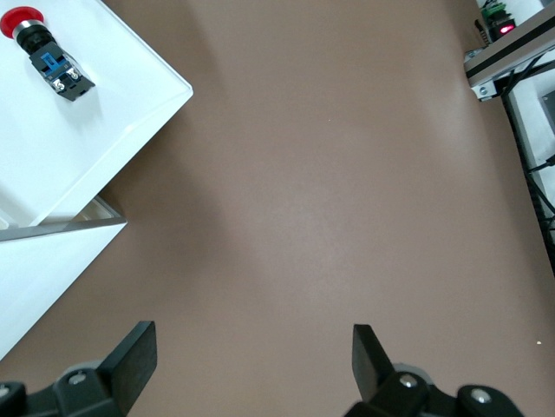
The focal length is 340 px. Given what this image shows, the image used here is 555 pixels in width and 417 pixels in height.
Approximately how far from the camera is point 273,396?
50.6 centimetres

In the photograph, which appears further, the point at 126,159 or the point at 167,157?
the point at 167,157

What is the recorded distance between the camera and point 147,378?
0.141m

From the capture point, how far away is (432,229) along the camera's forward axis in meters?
0.518

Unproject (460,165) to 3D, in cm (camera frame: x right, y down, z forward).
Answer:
(28.2, -6.9, 51.9)

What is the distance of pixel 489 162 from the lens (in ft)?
1.711

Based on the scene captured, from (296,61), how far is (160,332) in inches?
17.67

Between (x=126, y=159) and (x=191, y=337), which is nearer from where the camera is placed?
(x=126, y=159)

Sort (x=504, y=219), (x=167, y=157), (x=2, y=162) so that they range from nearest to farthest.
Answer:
(x=2, y=162) < (x=167, y=157) < (x=504, y=219)

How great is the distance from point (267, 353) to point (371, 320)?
6.56 inches

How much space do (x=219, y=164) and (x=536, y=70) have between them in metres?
0.490

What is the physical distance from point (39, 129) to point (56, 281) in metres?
0.198

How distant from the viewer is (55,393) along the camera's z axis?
0.329ft

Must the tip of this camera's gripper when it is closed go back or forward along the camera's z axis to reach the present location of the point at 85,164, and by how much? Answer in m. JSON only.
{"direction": "forward", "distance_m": 0.177}

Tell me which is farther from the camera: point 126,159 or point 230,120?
point 230,120

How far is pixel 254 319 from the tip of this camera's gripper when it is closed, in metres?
0.355

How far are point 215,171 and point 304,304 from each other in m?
0.239

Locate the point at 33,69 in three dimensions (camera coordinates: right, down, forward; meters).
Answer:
(-0.249, -0.142, 0.336)

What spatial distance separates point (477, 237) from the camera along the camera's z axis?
52.3 centimetres

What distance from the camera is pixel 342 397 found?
51.4cm

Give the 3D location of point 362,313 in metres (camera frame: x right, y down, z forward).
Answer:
(0.128, 0.158, 0.514)

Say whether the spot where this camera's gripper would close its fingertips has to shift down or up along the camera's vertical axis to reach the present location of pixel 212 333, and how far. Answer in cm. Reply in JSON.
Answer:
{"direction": "down", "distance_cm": 12.4}

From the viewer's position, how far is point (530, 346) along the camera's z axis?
0.533 meters

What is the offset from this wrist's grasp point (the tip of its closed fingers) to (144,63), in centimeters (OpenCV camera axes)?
(-12.8, -20.9, 17.8)

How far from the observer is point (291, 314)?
506mm

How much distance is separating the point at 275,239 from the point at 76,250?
10.20 inches

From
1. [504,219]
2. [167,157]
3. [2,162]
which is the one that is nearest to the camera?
[2,162]
